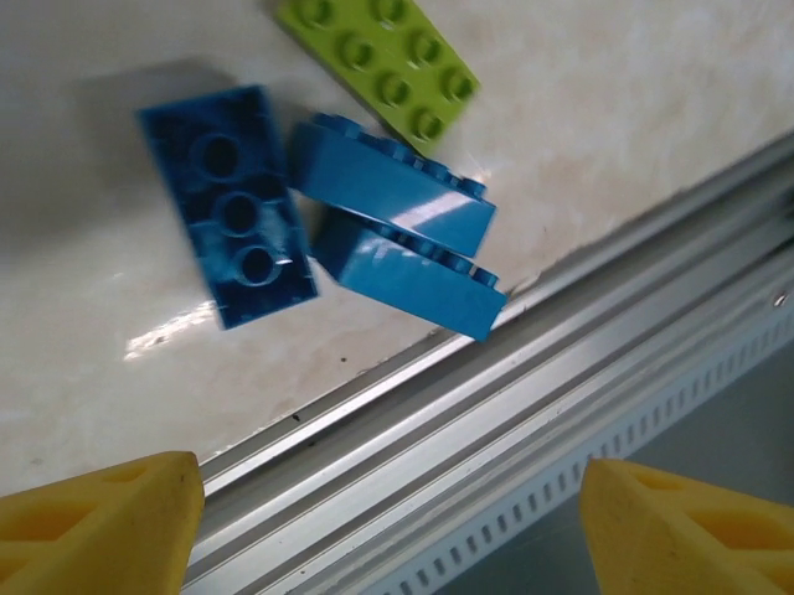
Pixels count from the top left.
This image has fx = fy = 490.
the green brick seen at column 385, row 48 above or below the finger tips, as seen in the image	Above
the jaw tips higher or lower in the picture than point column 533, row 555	Higher
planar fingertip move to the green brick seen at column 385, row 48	Left by 0 centimeters, then up by 8 centimeters
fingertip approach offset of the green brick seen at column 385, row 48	10 centimeters
